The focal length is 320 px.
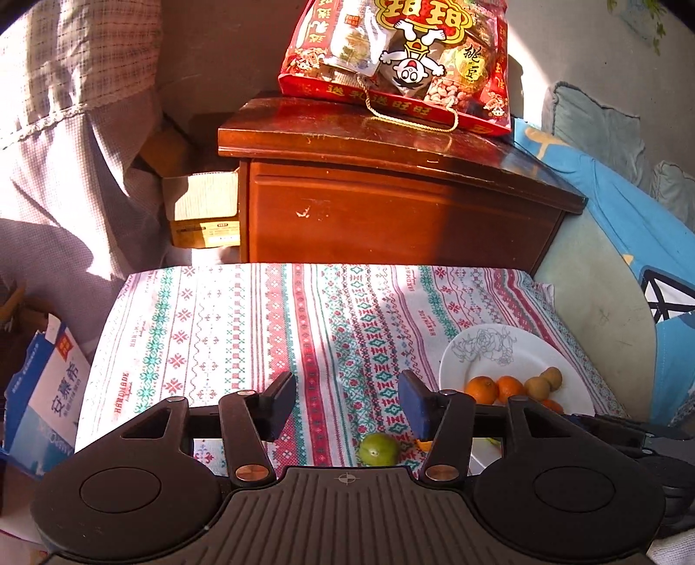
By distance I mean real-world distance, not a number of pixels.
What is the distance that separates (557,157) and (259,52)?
2.053 feet

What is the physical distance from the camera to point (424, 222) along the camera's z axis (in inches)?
15.28

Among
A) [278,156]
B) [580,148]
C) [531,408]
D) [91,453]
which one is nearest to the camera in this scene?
[91,453]

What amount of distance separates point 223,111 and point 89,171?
1.301 ft

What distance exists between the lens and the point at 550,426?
2.90 inches

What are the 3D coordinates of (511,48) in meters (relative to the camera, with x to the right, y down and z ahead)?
(0.392, -0.607, 0.530)

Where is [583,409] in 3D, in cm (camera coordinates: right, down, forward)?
(26.9, 12.5, 28.6)

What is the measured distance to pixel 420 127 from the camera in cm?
42.0

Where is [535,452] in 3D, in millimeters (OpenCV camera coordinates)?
(44, 36, 61)

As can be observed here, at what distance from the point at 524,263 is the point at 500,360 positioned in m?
0.209

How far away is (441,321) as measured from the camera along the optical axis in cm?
36.4

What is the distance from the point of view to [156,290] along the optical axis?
0.317 m

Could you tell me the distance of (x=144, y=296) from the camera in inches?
12.12

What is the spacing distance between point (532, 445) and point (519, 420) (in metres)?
0.013

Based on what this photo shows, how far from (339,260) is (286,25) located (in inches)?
21.81

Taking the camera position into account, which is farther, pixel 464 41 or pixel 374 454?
pixel 464 41

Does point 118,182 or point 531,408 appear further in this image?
point 118,182

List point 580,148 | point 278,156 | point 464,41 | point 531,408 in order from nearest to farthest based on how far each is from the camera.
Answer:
point 531,408
point 278,156
point 464,41
point 580,148

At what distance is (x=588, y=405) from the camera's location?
28.8 cm

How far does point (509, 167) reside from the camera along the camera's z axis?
1.150 feet

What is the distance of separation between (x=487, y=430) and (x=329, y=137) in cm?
28.8

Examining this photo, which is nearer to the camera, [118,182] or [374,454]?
[374,454]

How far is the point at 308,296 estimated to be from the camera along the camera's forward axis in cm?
35.7
